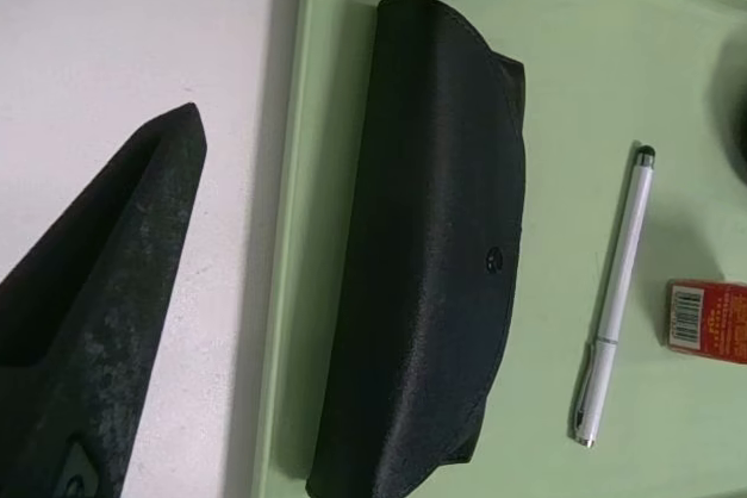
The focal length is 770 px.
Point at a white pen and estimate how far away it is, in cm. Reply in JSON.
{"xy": [604, 344], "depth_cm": 34.6}
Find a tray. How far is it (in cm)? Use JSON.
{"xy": [647, 47], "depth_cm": 37.1}
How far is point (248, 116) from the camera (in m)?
0.268
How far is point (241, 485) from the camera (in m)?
0.265
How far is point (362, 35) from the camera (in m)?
0.289
